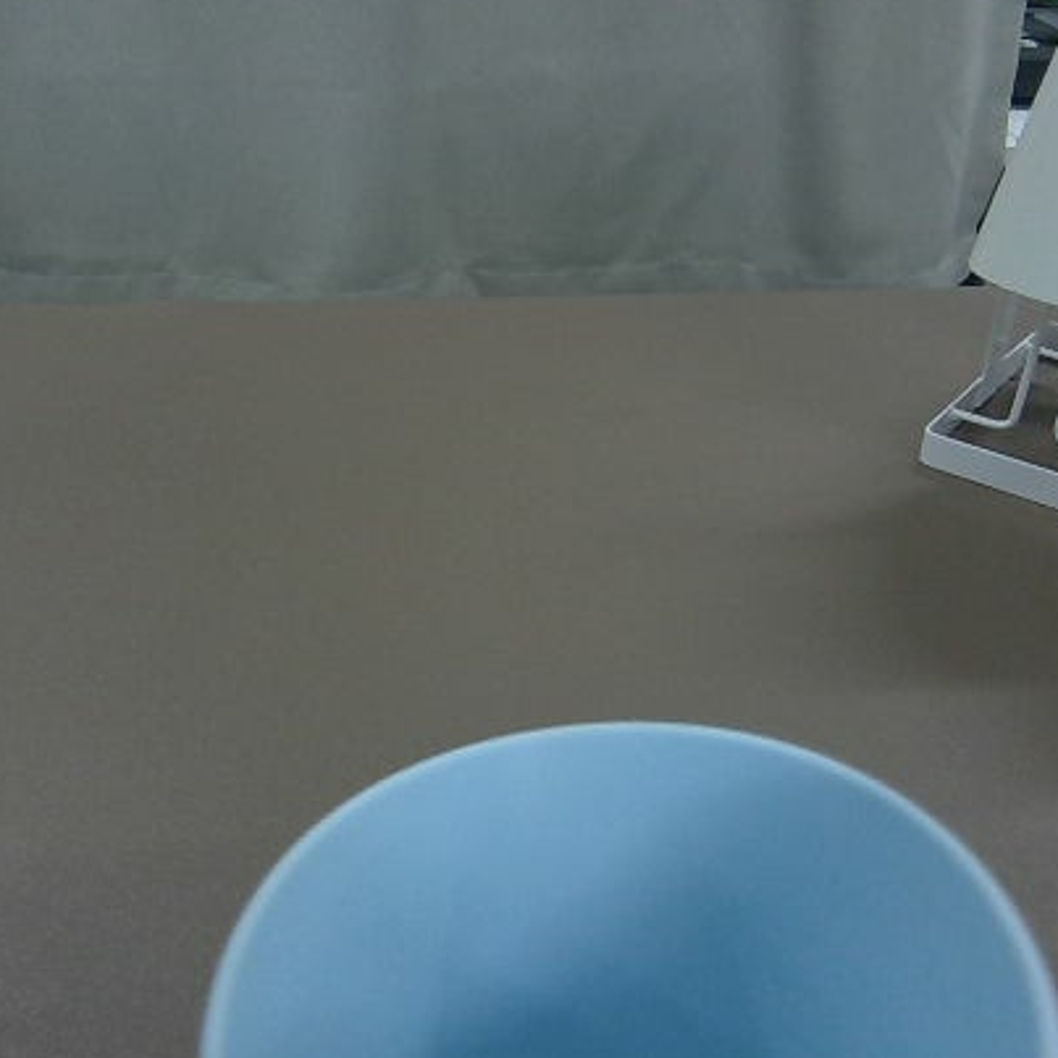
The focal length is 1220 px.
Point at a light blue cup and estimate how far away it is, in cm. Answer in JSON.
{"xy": [636, 930], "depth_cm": 17.6}
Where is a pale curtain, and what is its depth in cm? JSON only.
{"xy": [429, 90], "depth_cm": 110.8}
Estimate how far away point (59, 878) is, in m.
0.30
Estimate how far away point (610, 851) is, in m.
0.17
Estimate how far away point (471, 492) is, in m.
0.45
